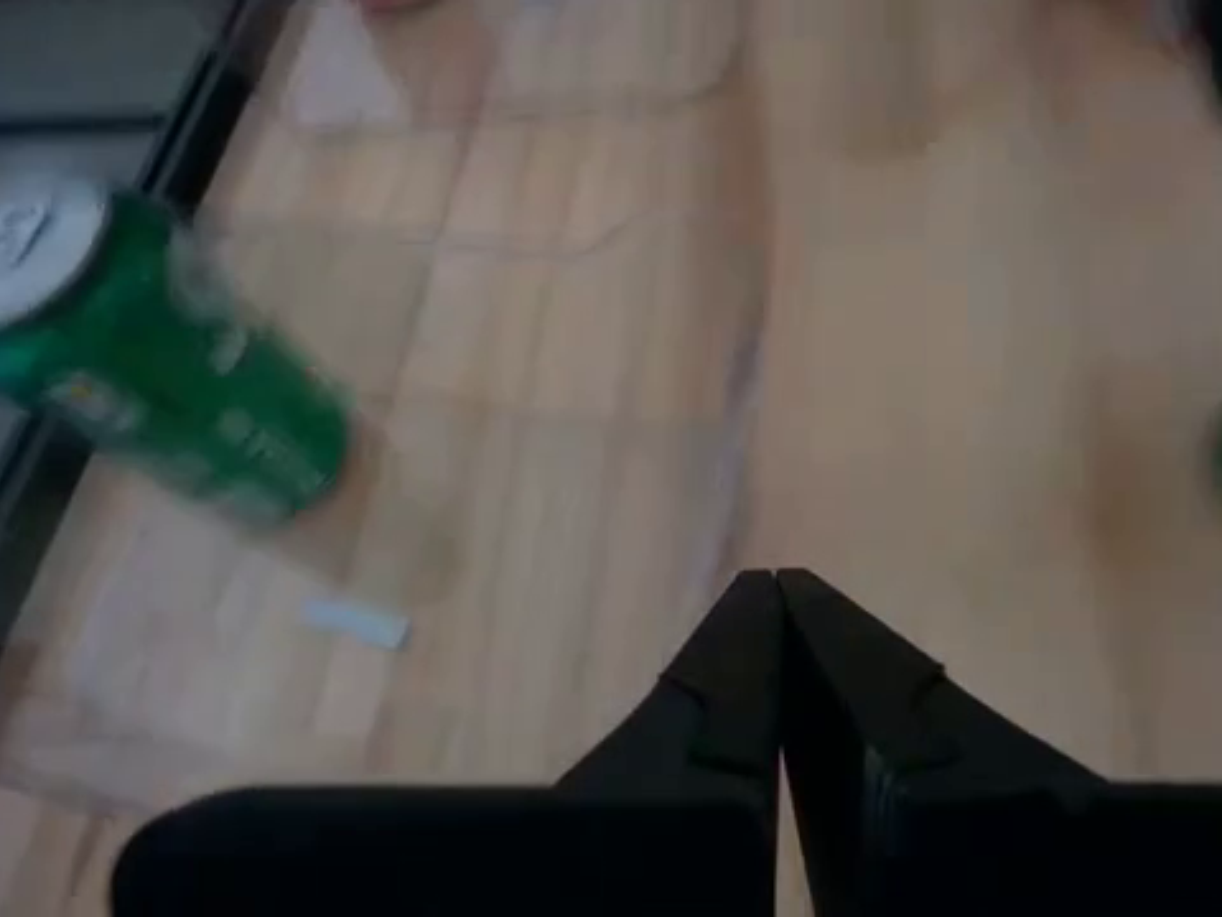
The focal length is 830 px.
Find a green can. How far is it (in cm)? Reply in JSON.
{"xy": [67, 289], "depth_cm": 20.0}
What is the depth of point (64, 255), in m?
0.203
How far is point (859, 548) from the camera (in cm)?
27.4
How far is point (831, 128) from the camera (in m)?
0.358
